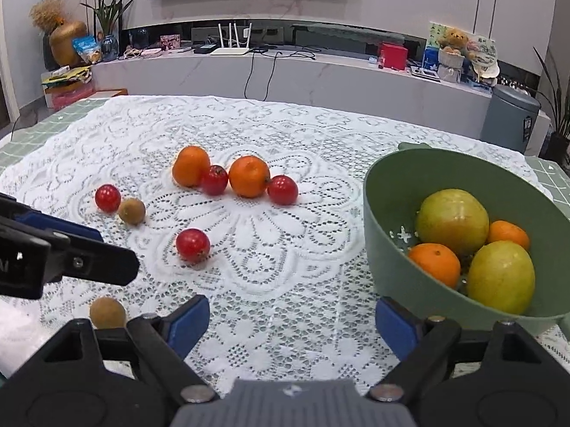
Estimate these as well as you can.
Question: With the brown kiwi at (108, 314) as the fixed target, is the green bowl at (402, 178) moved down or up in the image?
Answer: down

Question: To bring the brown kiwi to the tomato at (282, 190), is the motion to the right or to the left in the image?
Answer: right

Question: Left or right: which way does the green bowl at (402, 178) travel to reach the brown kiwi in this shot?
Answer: left

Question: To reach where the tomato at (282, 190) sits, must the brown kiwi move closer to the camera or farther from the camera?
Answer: farther

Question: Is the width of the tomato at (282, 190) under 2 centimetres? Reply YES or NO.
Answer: NO

